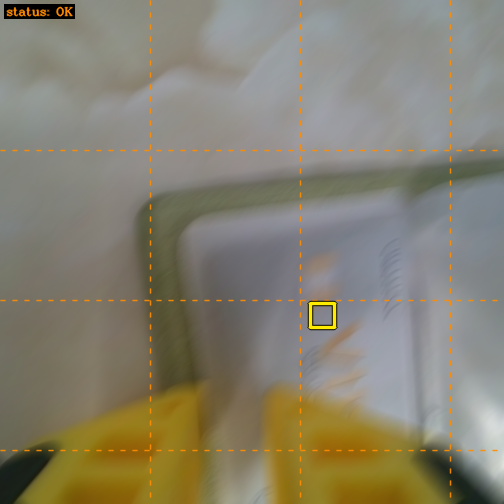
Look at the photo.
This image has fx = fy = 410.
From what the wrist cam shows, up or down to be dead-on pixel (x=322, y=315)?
up

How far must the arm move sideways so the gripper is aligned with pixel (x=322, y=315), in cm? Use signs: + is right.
2.2

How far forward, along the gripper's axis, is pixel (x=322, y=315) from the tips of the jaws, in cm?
1.7

